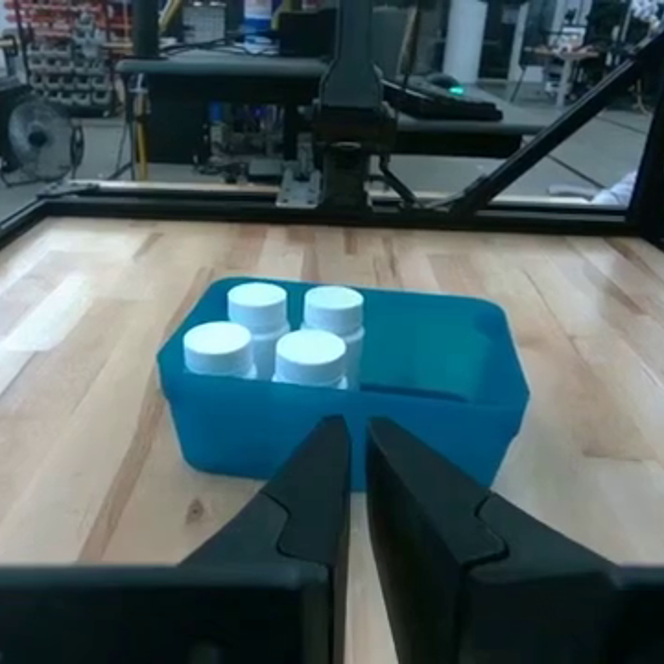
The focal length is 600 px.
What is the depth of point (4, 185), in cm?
350.7
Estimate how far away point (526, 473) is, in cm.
35.3
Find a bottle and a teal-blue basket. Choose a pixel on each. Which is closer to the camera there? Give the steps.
Bottle: at (308, 360), depth ≈ 31.0 cm
Teal-blue basket: at (443, 384), depth ≈ 42.1 cm
Depths: 31.0 < 42.1
Closer: bottle
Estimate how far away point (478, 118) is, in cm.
112.2
